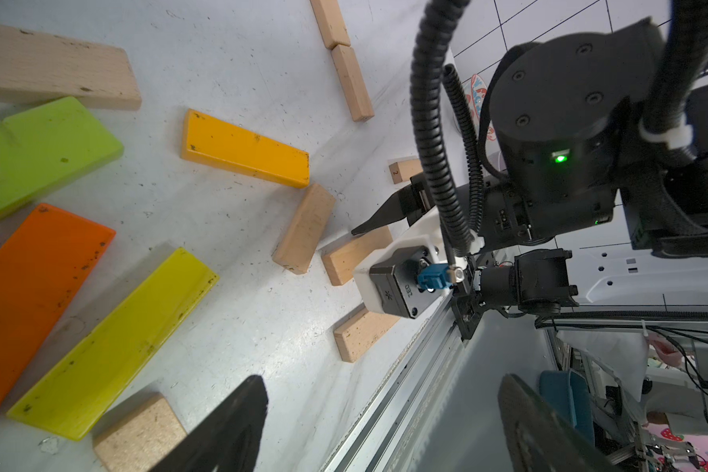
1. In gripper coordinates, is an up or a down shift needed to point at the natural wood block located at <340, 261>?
Shift down.
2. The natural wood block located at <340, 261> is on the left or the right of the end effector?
Pretty sure it's left.
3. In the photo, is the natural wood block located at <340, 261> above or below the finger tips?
In the photo, the natural wood block located at <340, 261> is above the finger tips.
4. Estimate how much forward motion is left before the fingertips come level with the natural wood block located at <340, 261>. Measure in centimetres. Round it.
15 centimeters.
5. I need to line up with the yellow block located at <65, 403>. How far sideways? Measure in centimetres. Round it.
14 centimeters to the left, approximately.
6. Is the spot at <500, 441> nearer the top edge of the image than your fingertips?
No.
